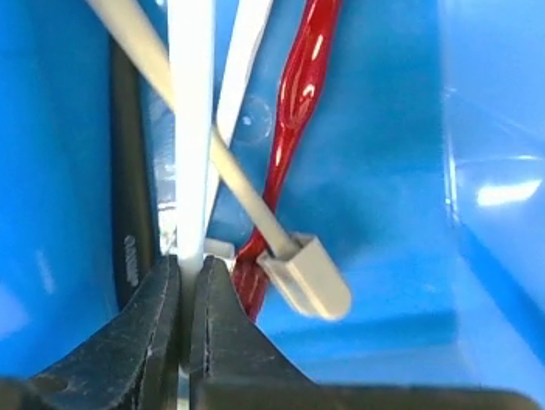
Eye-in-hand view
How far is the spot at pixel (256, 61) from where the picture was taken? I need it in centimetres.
Maybe 19.2 cm.
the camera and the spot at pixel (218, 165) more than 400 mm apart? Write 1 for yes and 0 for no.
0
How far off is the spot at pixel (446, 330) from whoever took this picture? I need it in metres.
That's 0.227 m.
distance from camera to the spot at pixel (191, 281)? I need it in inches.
Maybe 5.0 in.
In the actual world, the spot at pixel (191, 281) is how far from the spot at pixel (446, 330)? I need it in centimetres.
~13.2 cm
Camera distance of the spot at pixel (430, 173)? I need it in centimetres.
I'd estimate 20.9 cm.
